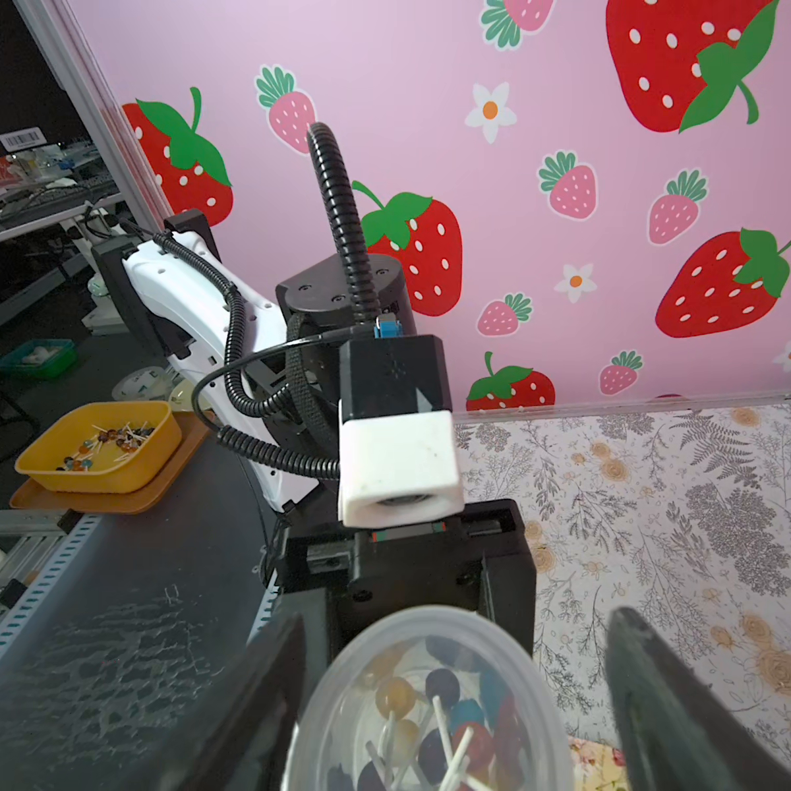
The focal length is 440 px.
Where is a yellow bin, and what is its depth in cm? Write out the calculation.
Location: (121, 470)
Edges: (26, 449), (177, 446)
Apparent size = sqrt((177 - 26)**2 + (449 - 446)**2) = 151 px
Real size ~ 26.1 cm
Depth = focal length * real size / apparent size = 440 * 26.1 / 151 = 76.1 cm
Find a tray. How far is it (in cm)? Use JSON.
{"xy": [33, 496], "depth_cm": 77.0}
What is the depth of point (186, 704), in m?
0.506
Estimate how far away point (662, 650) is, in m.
0.080
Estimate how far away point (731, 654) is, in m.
0.477
